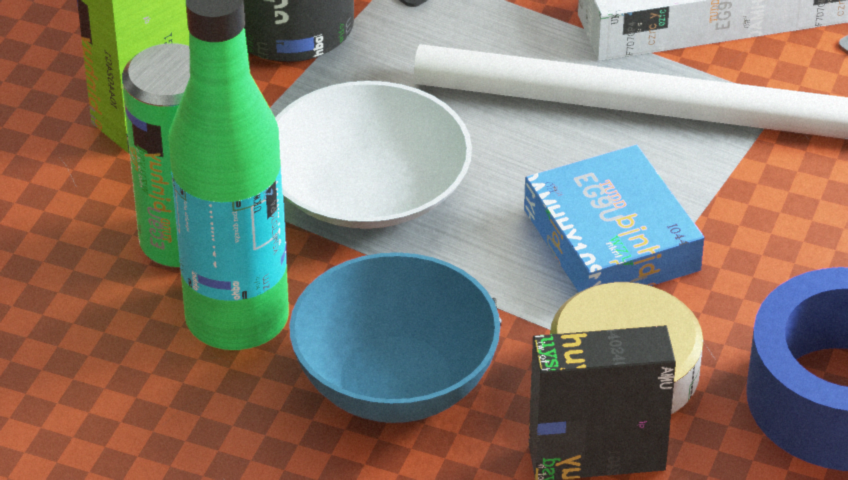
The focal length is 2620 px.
Prompt: Find the depth of the spot at (477, 181). (in m) Reply in plain English.
Response: Approximately 1.60 m.

Prompt: What's the depth of the box near (613, 221) in this frame? (in m) Reply in plain English.
Response: Approximately 1.53 m.

Prompt: distance camera the spot at (613, 335)
(in m) Reply in plain English.
Response: It's roughly 1.38 m from the lens.

Prompt: How much distance separates the camera from the bowl near (394, 335)? (in m) Reply in plain English.
Response: The camera is 1.49 m from the bowl near (394, 335).

Prompt: I want to know how far the spot at (554, 294) is from the camera. (in m) Reply in plain English.
Response: The depth is 1.53 m.

